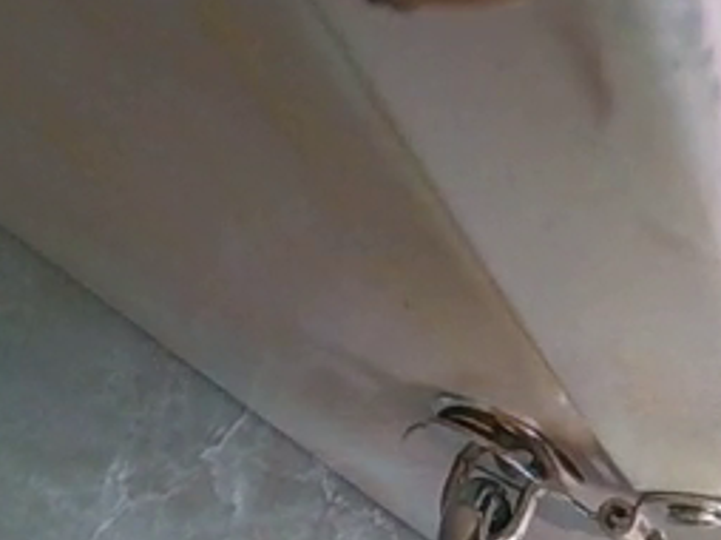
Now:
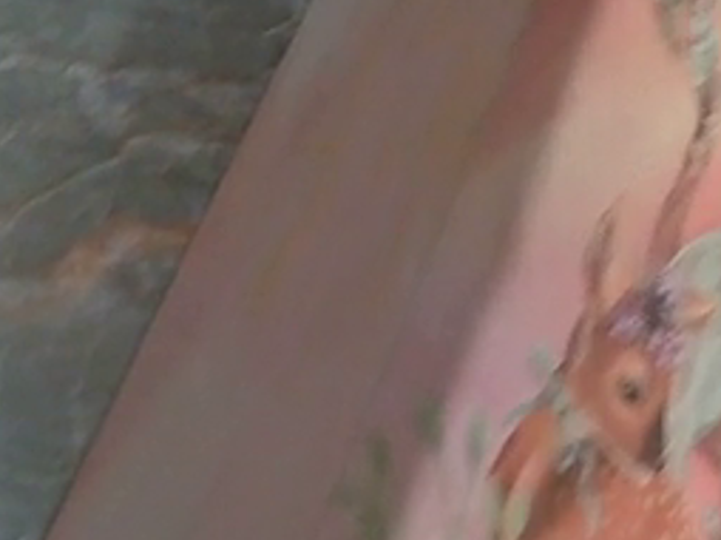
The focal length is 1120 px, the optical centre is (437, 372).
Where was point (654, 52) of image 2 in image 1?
out of view
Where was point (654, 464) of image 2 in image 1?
out of view
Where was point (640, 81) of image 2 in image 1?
out of view
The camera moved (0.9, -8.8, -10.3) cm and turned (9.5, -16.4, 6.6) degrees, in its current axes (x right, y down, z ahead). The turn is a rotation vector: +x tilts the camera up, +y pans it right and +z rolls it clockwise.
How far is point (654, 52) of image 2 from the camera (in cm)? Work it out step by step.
In image 1: out of view, so can't triangulate
Estimated depth ≈ 15.5 cm
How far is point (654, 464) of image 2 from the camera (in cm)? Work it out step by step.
In image 1: out of view, so can't triangulate
Estimated depth ≈ 15.9 cm
